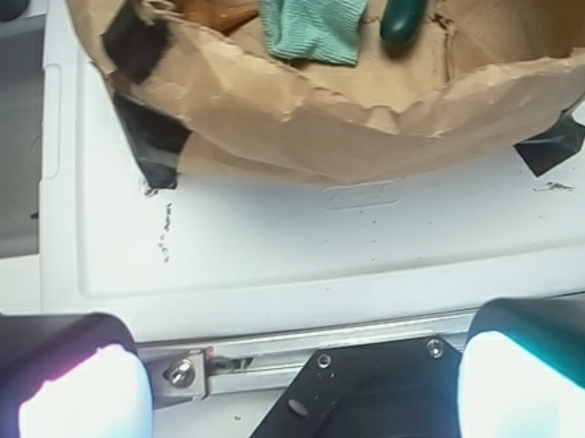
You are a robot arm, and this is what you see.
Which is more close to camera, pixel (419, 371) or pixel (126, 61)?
pixel (126, 61)

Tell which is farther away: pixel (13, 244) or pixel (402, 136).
pixel (13, 244)

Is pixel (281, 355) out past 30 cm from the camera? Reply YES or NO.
NO

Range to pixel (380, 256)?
25.8 cm

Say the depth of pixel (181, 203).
27.0 cm

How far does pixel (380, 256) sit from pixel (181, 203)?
12.5 cm

